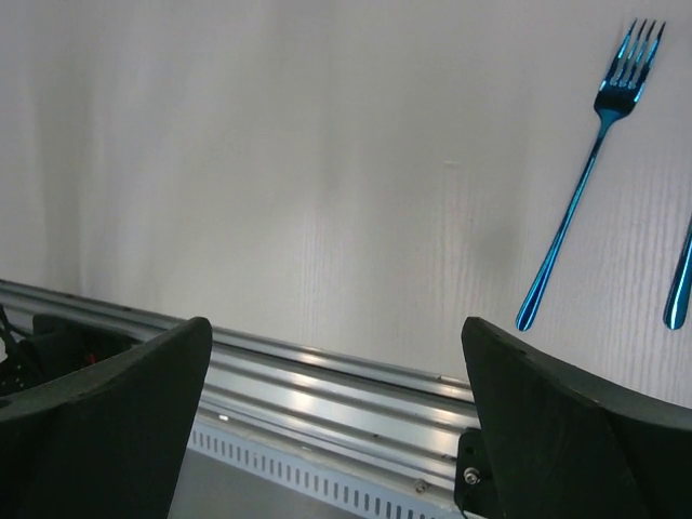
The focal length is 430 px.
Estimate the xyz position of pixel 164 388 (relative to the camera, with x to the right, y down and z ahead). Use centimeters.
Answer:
(-4.7, 3.3, 10.9)

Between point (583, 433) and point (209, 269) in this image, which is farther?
point (209, 269)

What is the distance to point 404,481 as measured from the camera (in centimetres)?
38.1

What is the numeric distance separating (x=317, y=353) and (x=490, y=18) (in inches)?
12.22

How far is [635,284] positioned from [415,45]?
0.235 m

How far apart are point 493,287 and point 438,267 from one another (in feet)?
0.148

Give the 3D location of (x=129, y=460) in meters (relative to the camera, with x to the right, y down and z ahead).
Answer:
(-0.047, 0.043, 0.091)

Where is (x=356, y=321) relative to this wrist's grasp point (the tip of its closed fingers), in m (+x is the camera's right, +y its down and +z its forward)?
(0.013, 0.032, 0.233)

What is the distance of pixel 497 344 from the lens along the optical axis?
0.116 meters

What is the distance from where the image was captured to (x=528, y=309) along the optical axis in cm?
31.6

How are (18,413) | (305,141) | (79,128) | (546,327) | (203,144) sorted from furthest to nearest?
(79,128) > (203,144) > (305,141) > (546,327) > (18,413)

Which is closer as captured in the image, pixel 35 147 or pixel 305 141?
pixel 305 141

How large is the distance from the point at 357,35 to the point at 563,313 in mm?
271

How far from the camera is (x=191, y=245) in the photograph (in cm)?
45.8

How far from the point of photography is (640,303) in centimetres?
28.4

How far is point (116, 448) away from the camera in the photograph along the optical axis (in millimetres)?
86

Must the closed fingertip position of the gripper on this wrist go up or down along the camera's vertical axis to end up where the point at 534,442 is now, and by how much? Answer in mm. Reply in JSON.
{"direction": "down", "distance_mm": 20}

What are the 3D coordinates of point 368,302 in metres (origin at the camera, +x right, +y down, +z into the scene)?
(0.020, 0.034, 0.375)

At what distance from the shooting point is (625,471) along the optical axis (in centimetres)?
6.4

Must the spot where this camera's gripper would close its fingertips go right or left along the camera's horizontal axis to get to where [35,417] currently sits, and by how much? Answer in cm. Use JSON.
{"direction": "left", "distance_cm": 4.3}

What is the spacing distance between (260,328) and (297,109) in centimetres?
21.5

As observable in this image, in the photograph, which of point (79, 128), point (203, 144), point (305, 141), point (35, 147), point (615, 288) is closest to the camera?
point (615, 288)

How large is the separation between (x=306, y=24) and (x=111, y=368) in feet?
1.160

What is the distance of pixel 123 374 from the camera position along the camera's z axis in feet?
0.294

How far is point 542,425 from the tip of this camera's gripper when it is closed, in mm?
76

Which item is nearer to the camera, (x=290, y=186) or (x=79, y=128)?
(x=290, y=186)

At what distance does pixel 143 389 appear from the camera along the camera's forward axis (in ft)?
0.319
